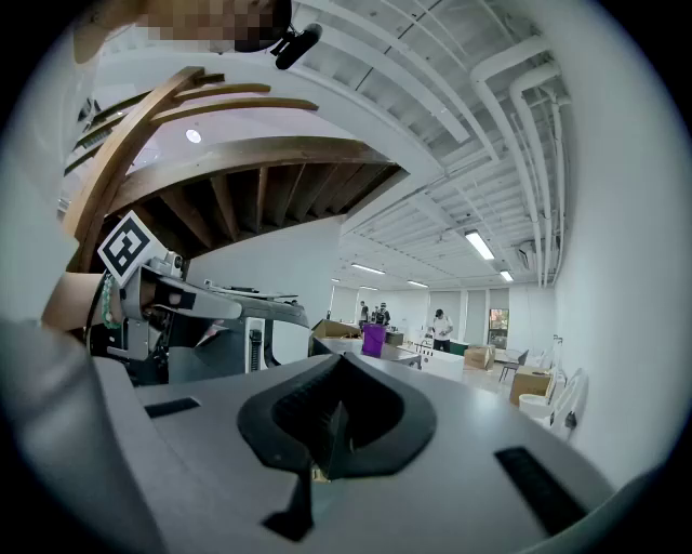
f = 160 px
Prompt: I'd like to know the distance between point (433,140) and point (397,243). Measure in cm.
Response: 247.9cm

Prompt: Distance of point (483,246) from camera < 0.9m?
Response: No

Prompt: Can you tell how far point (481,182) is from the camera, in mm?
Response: 1386mm

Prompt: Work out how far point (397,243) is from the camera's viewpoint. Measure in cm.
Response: 351.3cm

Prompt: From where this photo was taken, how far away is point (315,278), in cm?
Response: 222.1cm

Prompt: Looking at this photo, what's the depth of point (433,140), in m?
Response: 1.115m

